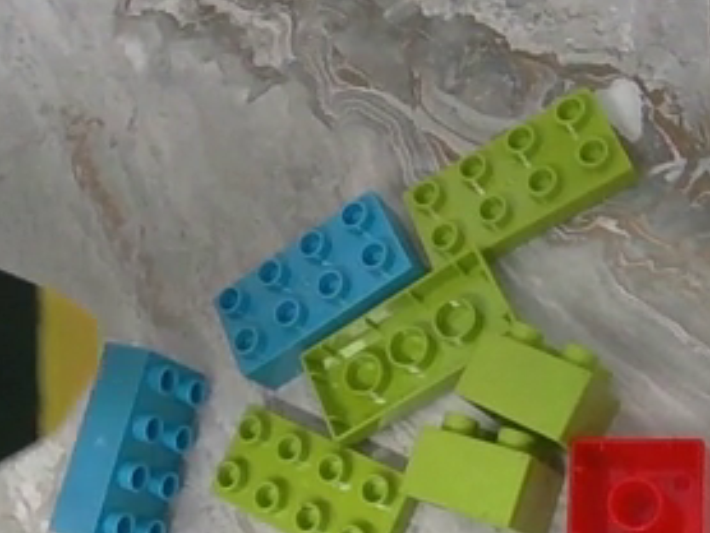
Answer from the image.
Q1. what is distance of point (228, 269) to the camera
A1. 350 millimetres.

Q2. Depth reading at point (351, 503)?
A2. 287 millimetres.

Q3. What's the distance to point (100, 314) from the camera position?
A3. 370 millimetres.

